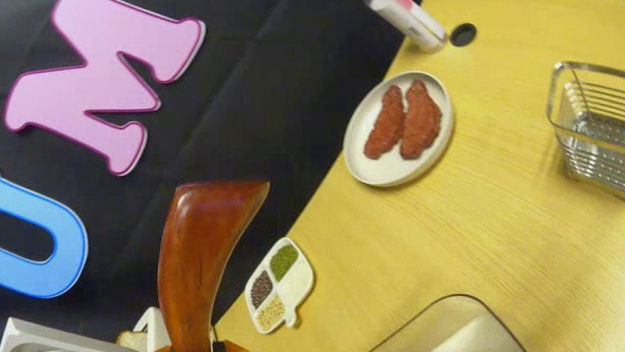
Q1. is the spot at (x=259, y=339) closer than 100 centimetres to the camera
(A) No
(B) Yes
A1. (B) Yes

Q2. From where this photo was taken, how far away is the spot at (x=164, y=286)?
(A) 20 centimetres
(B) 28 centimetres
(C) 13 centimetres
(D) 9 centimetres
A2. (D) 9 centimetres

Q3. Tell me which of the wooden spoon at pixel (x=198, y=261) and the bottle at pixel (x=398, y=11) is more distant from the lens.
(A) the wooden spoon
(B) the bottle
A3. (B) the bottle

Q4. how far away is the bottle at pixel (x=398, y=11) from the spot at (x=164, y=286)
(A) 79 centimetres
(B) 53 centimetres
(C) 36 centimetres
A4. (B) 53 centimetres

Q5. Could you estimate how far the round plate at pixel (x=398, y=129) is from the camera?
(A) 53 centimetres
(B) 155 centimetres
(C) 90 centimetres
(D) 31 centimetres
A5. (A) 53 centimetres

Q6. Is the spot at (x=349, y=311) located more distant from the camera compared to the spot at (x=374, y=201)?
(A) Yes
(B) No
A6. (B) No

Q7. How far apart, point to point, are the round plate at pixel (x=398, y=129) and the wooden spoon at pixel (x=198, y=261)?
(A) 192 centimetres
(B) 121 centimetres
(C) 76 centimetres
(D) 48 centimetres
A7. (D) 48 centimetres

